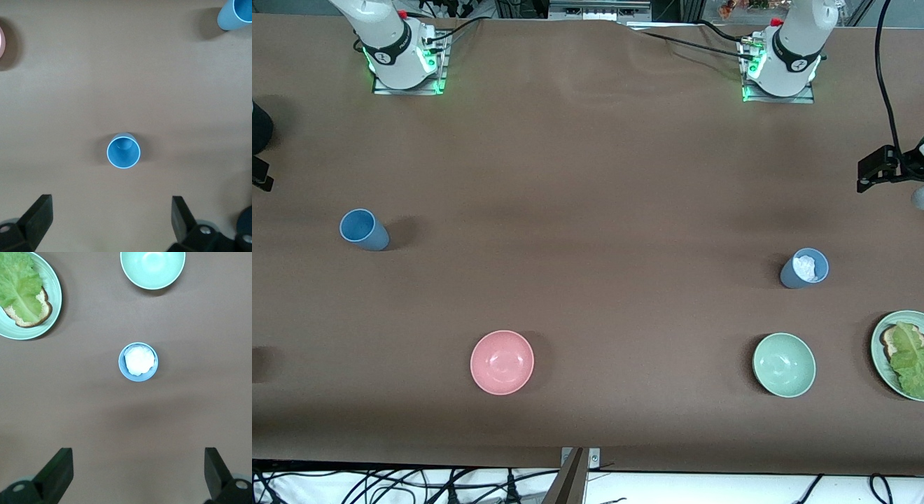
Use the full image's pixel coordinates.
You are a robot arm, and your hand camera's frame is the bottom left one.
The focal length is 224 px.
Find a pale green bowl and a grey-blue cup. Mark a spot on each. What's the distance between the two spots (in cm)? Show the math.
Pale green bowl: pixel (153, 257), depth ≈ 49.6 cm
Grey-blue cup: pixel (138, 361), depth ≈ 51.9 cm
Difference across the image ≈ 23.5 cm
Depth difference = 51.9 - 49.6 = 2.3 cm
Straight-line distance = sqrt(difference across the image^2 + depth difference^2) = sqrt(23.5^2 + 2.3^2) = 23.6 cm
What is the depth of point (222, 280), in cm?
51.5
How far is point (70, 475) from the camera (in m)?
0.15
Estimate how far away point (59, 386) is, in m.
0.55
